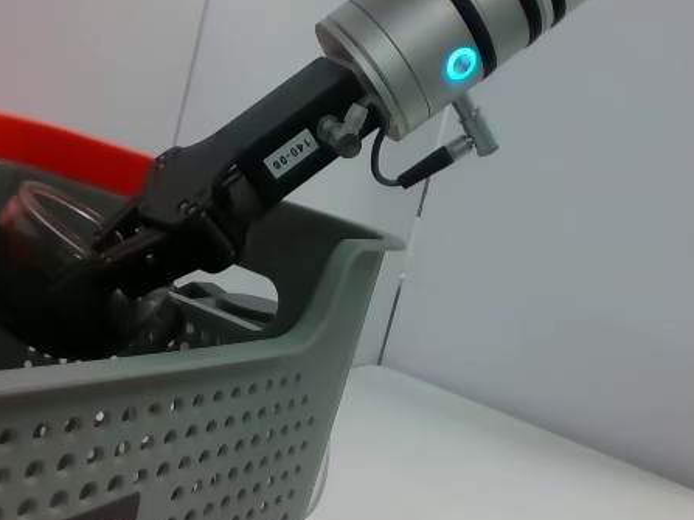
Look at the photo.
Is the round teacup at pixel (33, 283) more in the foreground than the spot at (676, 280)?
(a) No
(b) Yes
(b) Yes

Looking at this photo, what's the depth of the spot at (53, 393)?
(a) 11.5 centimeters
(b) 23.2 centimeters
(b) 23.2 centimeters

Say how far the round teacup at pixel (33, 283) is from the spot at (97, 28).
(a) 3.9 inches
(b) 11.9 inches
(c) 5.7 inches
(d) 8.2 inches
(d) 8.2 inches

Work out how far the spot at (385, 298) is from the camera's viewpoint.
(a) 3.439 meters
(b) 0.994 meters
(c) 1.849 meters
(b) 0.994 meters

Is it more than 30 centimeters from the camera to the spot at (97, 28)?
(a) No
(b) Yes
(b) Yes

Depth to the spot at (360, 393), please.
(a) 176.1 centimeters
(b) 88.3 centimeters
(b) 88.3 centimeters

